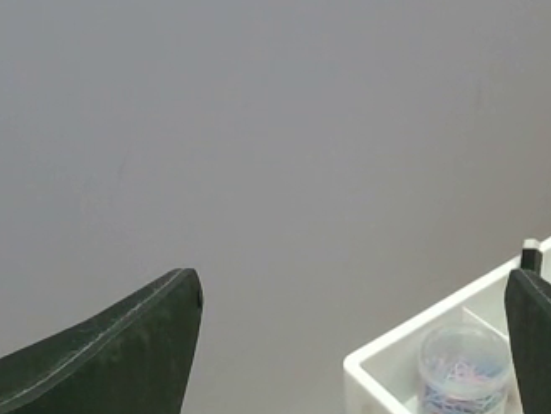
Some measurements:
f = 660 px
depth excess of the spot at pixel column 181, row 213 over the spot at pixel column 185, row 377 (cm) ... 35
depth excess of the spot at pixel column 442, row 223 over the spot at pixel column 218, row 57 (cm) ... 17
depth excess of the spot at pixel column 213, row 297 over the spot at pixel column 37, row 253 (cm) ... 8
estimated depth of the spot at pixel column 469, row 289 (cm) ... 44
line length the spot at pixel column 442, row 223 to the spot at pixel column 218, row 57 (cm) ... 29
